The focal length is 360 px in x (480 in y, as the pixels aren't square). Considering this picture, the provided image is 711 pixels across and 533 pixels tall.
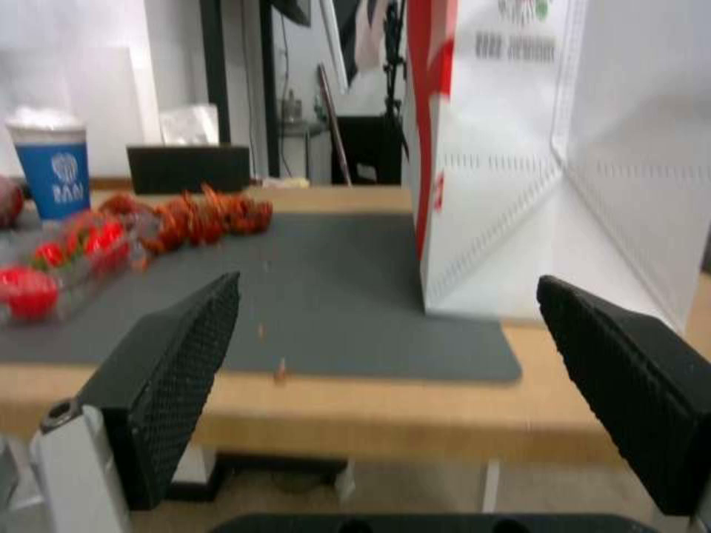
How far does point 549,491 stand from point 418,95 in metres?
1.189

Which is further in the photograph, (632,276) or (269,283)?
(269,283)

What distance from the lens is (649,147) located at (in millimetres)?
255

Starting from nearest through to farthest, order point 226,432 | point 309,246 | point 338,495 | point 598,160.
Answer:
1. point 226,432
2. point 598,160
3. point 309,246
4. point 338,495

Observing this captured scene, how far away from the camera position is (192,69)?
979 mm

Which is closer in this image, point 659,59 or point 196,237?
point 659,59

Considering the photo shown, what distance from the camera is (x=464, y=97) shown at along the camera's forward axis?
0.853ft

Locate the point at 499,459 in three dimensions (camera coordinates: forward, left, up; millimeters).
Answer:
(204, -81, -83)

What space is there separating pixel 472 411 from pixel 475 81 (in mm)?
172

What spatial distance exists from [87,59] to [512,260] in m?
0.916

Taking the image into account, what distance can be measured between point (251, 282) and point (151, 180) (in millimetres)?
532

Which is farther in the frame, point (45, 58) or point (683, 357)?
point (45, 58)

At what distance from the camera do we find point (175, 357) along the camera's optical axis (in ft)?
0.263

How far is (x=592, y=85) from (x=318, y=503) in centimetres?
111.4

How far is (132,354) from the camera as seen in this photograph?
0.258 ft

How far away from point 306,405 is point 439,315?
13.7 cm

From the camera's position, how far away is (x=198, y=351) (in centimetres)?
9.2

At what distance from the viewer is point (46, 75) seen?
82.1 centimetres

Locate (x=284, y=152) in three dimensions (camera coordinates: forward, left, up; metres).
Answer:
(1.897, 0.387, 0.449)

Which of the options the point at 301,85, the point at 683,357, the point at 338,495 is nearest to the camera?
the point at 683,357

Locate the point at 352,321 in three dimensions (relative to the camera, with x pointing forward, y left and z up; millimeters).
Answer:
(298, 4, -35)

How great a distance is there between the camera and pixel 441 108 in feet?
0.861

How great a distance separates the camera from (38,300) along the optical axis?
0.289 m
